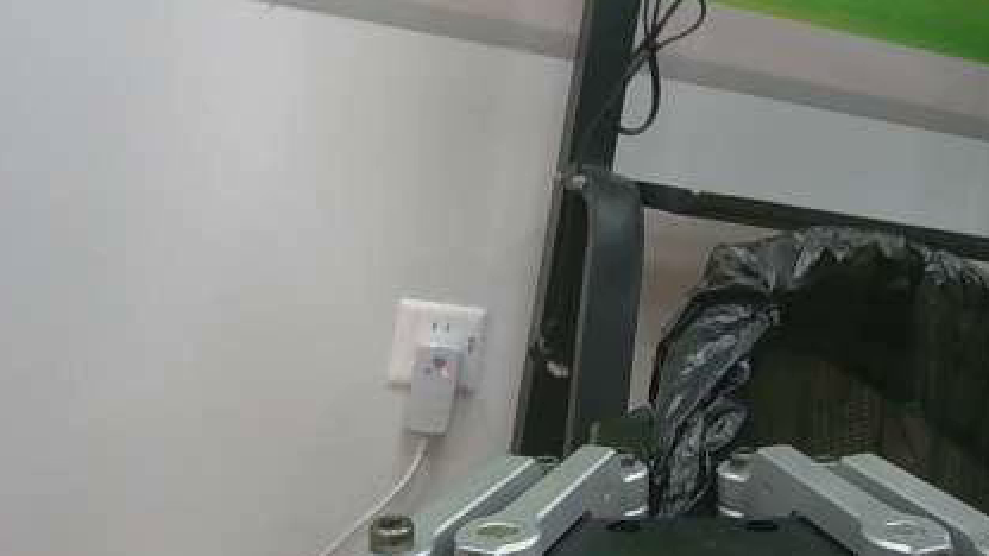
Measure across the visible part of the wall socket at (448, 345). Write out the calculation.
Physical span ≈ 8.4 cm
Endpoints: (393, 340), (480, 349)
Span in the image = √((480 − 393)² + (349 − 340)²) = 87 px
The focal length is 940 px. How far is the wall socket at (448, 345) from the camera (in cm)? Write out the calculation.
Depth = focal length × physical span / span in the image = 940 × 8.4 / 87 = 90.8 cm
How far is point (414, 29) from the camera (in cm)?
88.0
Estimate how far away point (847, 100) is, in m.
1.003
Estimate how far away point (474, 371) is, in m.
0.922
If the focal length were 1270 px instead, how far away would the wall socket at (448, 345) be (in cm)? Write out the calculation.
Depth = focal length × physical span / span in the image = 1270 × 8.4 / 87 = 122.6 cm
